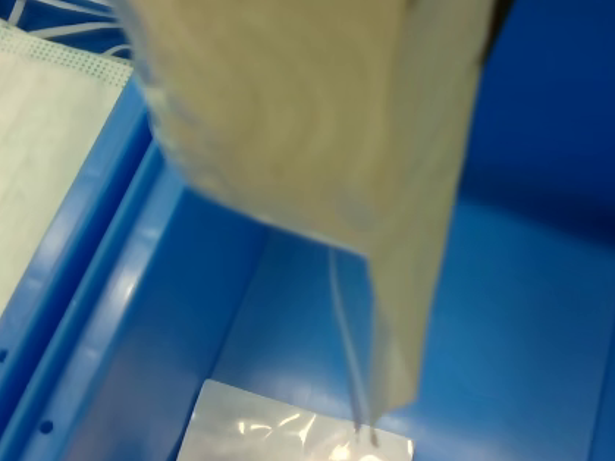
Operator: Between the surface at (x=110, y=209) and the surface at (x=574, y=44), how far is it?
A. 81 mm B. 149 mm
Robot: B
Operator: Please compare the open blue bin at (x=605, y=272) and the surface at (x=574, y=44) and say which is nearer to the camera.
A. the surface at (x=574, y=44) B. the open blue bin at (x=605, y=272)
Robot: A
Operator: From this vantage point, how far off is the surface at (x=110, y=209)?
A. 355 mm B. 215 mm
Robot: B
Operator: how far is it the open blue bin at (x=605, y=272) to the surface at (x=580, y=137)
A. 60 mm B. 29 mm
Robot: A
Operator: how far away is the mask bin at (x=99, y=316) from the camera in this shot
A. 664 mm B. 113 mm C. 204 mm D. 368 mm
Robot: C
